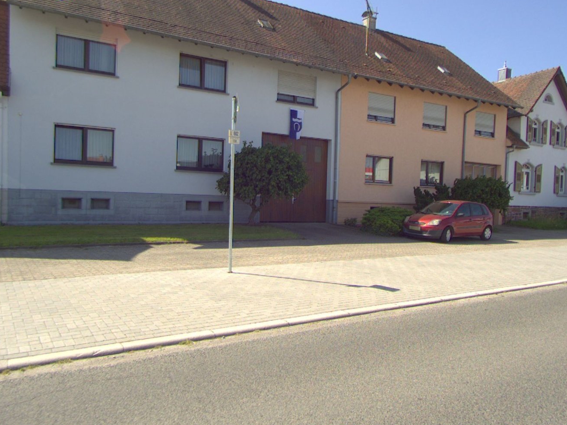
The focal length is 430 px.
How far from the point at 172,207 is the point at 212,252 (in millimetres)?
6491

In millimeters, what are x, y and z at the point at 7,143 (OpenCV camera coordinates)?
(-8769, -2085, 12862)

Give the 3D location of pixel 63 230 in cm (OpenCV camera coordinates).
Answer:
(-617, 50, 1154)

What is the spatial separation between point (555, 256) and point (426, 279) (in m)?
6.78

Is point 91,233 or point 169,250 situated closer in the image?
point 169,250

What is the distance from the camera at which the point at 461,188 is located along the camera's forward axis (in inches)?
855

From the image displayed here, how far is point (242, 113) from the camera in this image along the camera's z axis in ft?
56.0

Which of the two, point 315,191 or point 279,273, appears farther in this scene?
point 315,191

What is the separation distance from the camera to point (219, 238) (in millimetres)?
12388

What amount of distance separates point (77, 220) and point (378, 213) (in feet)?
36.5

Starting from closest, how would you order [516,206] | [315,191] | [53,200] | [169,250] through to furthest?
[169,250], [53,200], [315,191], [516,206]

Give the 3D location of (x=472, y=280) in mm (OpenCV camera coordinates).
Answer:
(3567, 1237, 8389)

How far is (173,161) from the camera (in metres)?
15.8

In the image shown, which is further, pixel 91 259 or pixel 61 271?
pixel 91 259

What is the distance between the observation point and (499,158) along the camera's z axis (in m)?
25.8

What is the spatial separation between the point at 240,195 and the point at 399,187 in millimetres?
10170

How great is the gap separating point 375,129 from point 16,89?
1509 centimetres

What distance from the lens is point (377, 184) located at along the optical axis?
2095cm

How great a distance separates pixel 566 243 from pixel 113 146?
16.6 metres

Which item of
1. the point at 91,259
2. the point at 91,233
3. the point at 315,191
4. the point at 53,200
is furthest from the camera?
the point at 315,191

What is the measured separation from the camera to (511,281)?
27.8 feet

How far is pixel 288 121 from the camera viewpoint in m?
18.1

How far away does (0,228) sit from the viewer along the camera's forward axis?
11.5m
